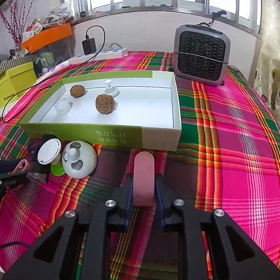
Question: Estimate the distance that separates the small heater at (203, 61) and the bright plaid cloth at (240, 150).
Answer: They're about 18.6 cm apart.

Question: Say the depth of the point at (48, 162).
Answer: Estimated at 11.0 cm.

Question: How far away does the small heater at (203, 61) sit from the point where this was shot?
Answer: Depth: 21.0 cm.

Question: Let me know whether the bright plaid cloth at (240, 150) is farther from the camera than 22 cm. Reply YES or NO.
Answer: NO

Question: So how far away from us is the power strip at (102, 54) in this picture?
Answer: Approximately 39.5 cm.

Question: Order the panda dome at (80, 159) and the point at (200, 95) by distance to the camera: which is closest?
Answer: It's the panda dome at (80, 159).

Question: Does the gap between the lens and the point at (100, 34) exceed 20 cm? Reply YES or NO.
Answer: YES

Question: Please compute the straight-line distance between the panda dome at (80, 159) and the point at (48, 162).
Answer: Roughly 3.5 cm.

